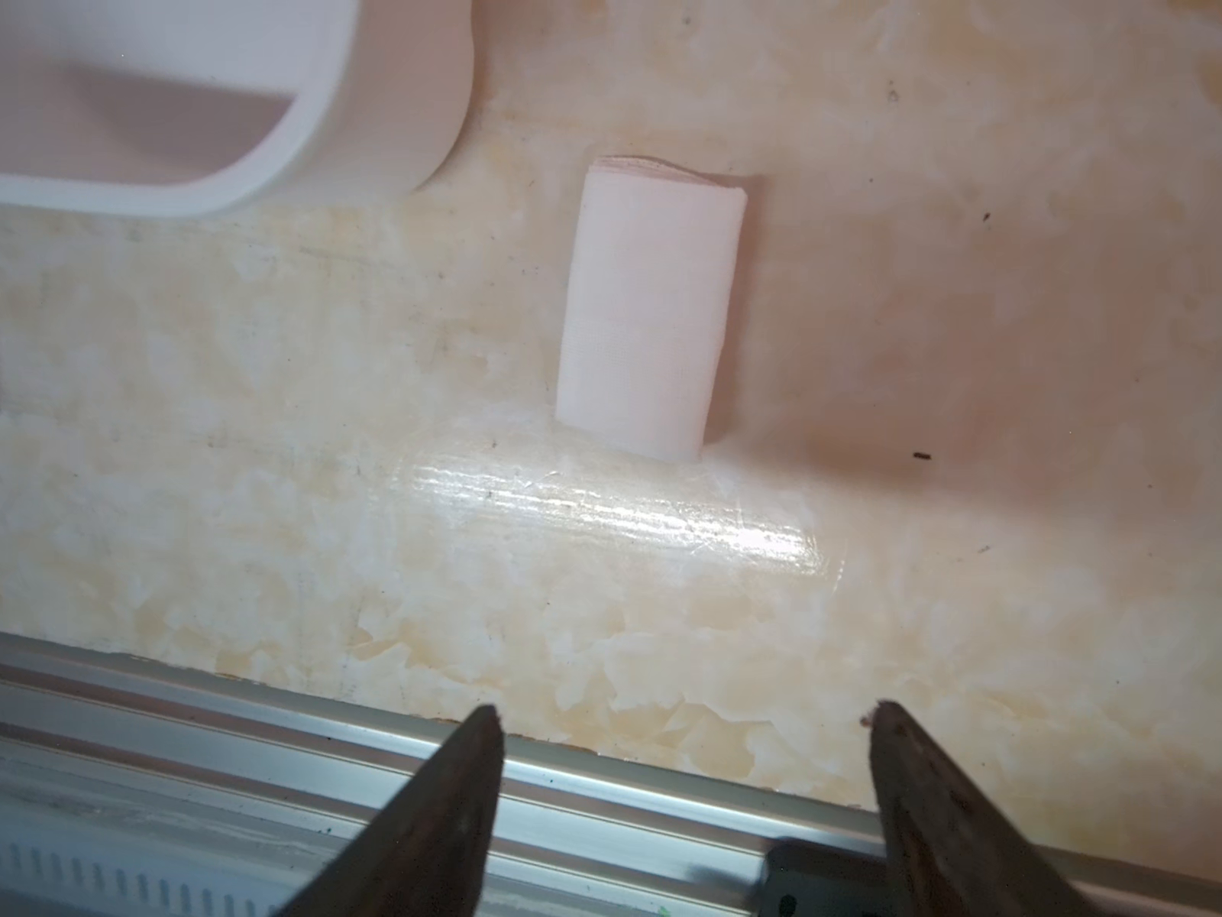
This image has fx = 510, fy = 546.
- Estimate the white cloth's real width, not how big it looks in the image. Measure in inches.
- 2.0 inches.
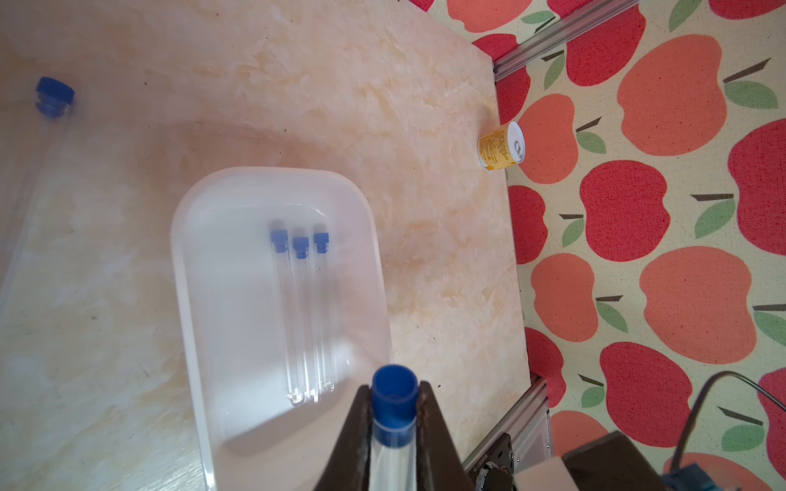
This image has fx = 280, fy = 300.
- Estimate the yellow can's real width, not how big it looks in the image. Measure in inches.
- 3.6 inches.
